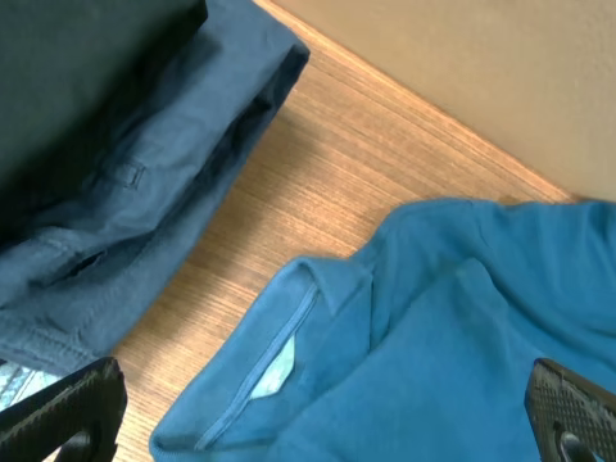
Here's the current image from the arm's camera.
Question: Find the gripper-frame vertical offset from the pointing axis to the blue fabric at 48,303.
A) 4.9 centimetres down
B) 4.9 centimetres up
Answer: A)

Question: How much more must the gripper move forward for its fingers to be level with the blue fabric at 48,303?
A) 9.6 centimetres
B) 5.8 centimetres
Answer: A)

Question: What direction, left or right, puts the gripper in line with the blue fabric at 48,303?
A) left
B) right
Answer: A)

